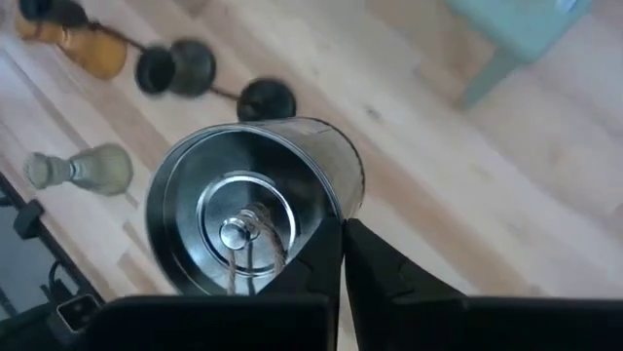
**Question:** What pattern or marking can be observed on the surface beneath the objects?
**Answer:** The surface displays strips of lighter and darker brown with a wood-like grain.

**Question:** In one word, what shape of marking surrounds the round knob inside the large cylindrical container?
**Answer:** Ring

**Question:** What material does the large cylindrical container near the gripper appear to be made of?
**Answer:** The container appears to be made of shiny metal.

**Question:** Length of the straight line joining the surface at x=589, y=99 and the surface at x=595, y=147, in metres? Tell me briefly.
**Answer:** Around 0.041m.

